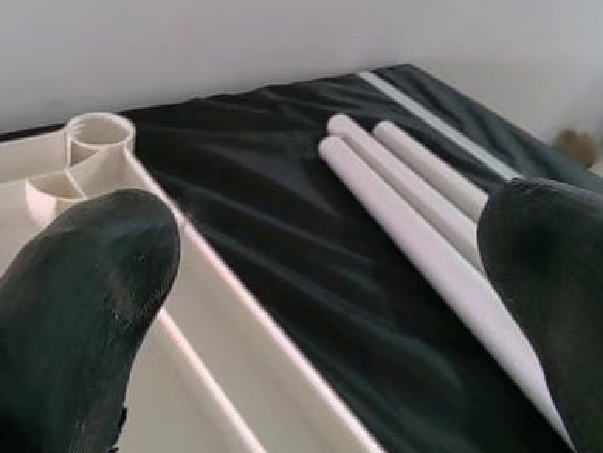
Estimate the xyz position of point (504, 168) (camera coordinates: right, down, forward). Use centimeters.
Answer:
(21.2, -6.1, 66.2)

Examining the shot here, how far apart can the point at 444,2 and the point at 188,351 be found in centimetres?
66.7

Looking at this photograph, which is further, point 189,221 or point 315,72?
point 315,72

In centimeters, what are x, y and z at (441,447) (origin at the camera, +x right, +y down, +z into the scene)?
(7.9, 12.4, 36.5)

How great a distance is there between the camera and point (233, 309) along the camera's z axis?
0.386 metres

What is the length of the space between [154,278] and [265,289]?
0.349 metres

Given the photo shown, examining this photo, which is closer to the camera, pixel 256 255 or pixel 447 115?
pixel 256 255

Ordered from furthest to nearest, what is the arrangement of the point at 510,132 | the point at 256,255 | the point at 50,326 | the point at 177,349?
the point at 510,132 > the point at 256,255 > the point at 177,349 > the point at 50,326

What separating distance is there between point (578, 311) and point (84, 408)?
0.058 metres

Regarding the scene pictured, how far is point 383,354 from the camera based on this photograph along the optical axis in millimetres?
413

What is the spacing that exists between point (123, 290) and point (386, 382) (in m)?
0.336

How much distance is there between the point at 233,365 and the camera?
0.359 metres

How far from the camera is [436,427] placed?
376mm

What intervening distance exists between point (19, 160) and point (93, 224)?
1.386ft

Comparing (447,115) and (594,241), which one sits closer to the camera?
(594,241)

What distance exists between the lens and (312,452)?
325 mm

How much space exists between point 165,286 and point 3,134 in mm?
501

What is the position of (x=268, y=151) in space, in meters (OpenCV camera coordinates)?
(-0.030, -0.070, 0.584)

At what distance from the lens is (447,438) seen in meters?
0.370

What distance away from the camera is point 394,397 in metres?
0.386

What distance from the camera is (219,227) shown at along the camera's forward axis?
0.480m

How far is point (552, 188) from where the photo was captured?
0.089 m

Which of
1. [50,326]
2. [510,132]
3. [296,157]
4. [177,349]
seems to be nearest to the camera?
[50,326]
